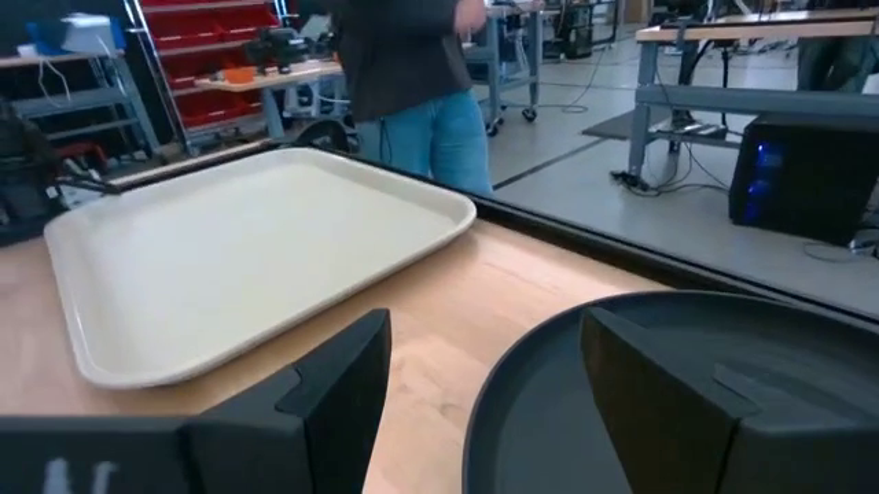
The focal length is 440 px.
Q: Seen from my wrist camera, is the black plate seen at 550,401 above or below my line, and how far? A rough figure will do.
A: Down: 10cm
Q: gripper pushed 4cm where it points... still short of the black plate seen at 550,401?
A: Yes
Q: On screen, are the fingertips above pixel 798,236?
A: No
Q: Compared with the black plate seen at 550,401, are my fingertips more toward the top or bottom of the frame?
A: Top
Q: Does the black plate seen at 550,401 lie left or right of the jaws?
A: Right
